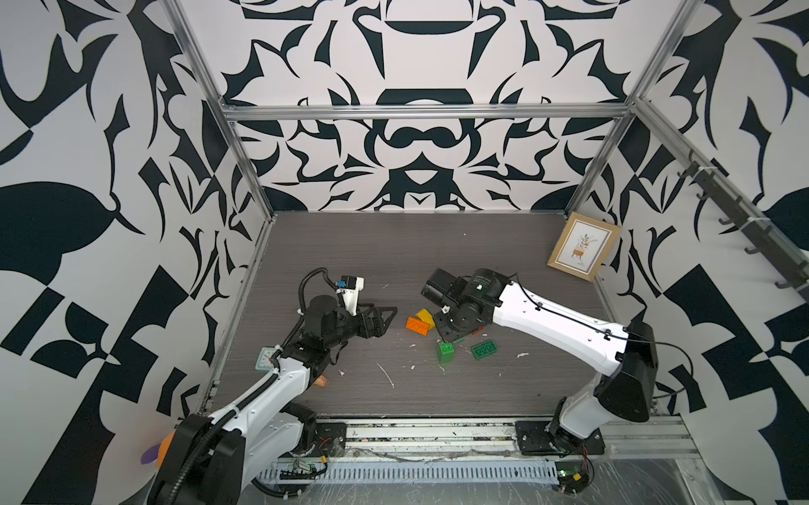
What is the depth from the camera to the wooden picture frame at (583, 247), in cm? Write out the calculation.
Real span ≈ 19.8 cm
Opposite edges: (570, 275), (596, 219)
Span in the image = √((596 - 570)² + (275 - 219)²) = 62 px
Focal length ≈ 320 px
Distance = focal length · real span / span in the image = 320 · 19.8 / 62 = 102.2 cm
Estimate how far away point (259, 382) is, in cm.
52.9
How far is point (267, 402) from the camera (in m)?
0.50
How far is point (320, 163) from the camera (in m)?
1.10
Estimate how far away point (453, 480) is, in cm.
71.0
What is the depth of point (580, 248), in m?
1.02
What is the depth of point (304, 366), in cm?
59.3
